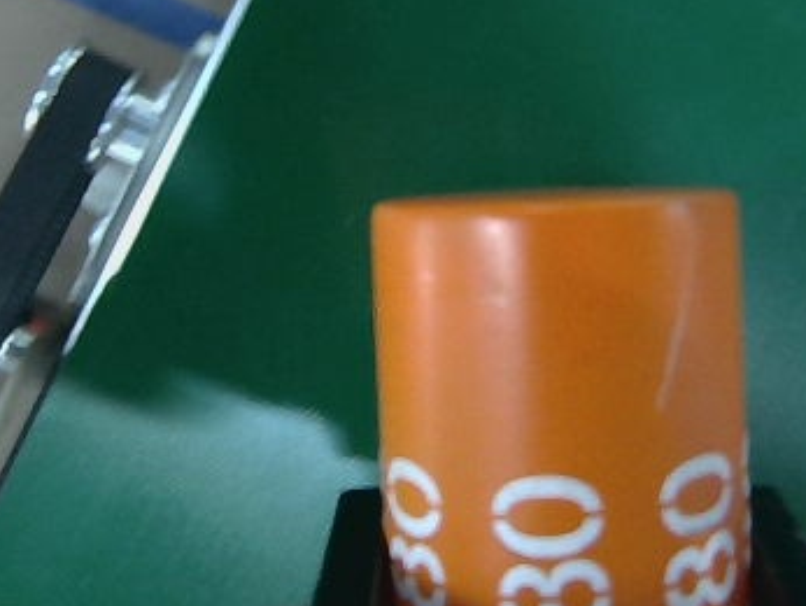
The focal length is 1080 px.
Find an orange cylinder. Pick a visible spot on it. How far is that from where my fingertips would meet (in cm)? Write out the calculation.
Where the fingertips would meet: at (556, 550), depth ≈ 16.0 cm
Orange cylinder: at (555, 390), depth ≈ 11.7 cm
Forward = object depth - fingertip depth = 11.7 - 16.0 = -4.3 cm
Right of the fingertips ≈ -0.3 cm
Down from the fingertips ≈ -3.3 cm
Distance = √(forward² + right² + down²) = √((-4.3)² + (-0.3)² + (-3.3)²) = 5.4 cm
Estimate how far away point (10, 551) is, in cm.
17.8
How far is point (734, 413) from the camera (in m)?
0.127
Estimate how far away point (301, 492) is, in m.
0.181
